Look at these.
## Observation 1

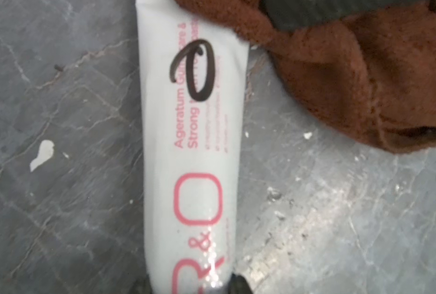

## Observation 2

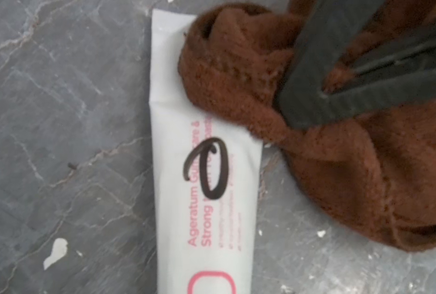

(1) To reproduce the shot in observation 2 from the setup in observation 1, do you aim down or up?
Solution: Up
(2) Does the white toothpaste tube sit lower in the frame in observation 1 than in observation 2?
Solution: No
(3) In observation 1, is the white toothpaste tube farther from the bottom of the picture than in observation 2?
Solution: Yes
